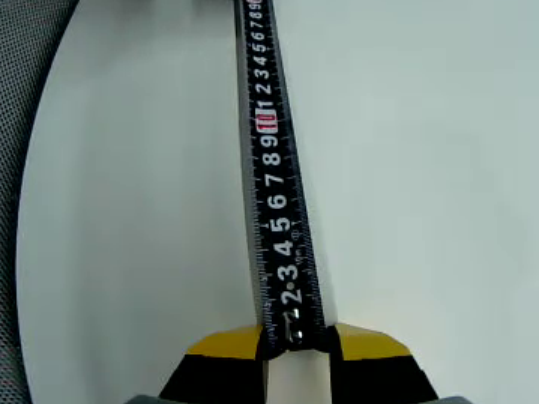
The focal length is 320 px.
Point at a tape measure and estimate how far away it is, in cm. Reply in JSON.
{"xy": [283, 251], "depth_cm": 12.0}
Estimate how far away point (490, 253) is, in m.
0.13
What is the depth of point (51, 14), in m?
0.21
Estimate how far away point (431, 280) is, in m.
0.13
